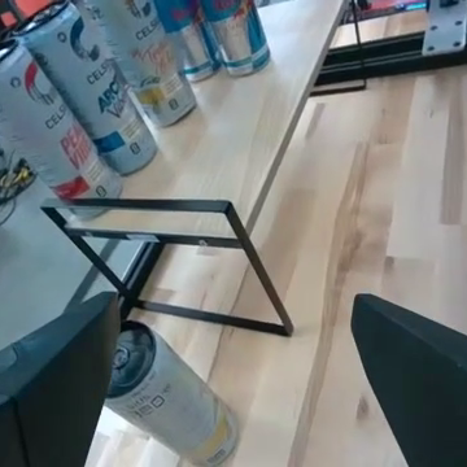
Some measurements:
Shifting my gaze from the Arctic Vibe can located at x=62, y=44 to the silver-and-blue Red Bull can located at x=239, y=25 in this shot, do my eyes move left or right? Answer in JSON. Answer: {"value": "right"}
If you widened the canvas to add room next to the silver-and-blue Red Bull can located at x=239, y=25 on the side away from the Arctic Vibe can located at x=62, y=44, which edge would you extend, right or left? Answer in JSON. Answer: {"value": "right"}
